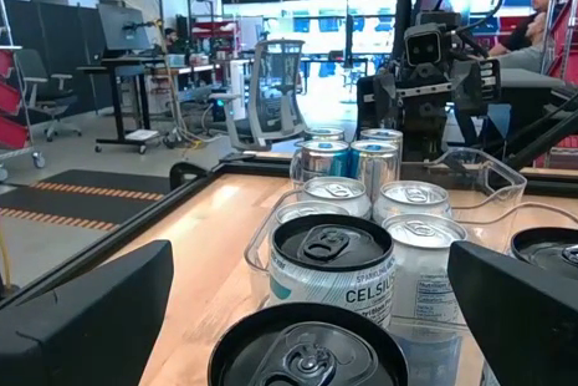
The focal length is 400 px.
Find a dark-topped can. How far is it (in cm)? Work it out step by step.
Pixel: (337, 270)
Opposite edges: (271, 253), (393, 276)
Size in pixels = √((393 - 271)² + (276 - 253)²) = 124 px
Actual size ≈ 5.3 cm
Depth = focal length × actual size / size in pixels = 400 × 5.3 / 124 = 17.1 cm
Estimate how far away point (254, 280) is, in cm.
45.7
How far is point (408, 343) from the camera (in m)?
0.256
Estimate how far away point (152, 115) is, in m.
5.407
